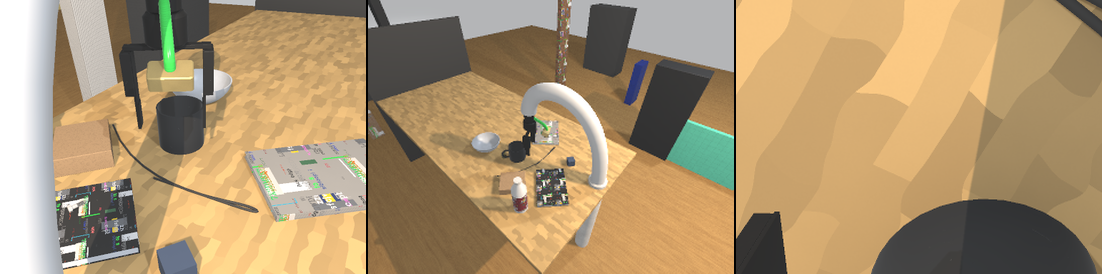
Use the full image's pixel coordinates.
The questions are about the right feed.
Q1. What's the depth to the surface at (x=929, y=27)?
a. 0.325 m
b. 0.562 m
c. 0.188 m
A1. c

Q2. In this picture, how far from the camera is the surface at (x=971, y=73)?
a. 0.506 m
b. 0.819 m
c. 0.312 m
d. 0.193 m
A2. d

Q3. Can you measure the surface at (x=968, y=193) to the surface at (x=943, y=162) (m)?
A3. 0.015 m

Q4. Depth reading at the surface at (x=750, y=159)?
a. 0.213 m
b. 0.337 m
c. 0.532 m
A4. a

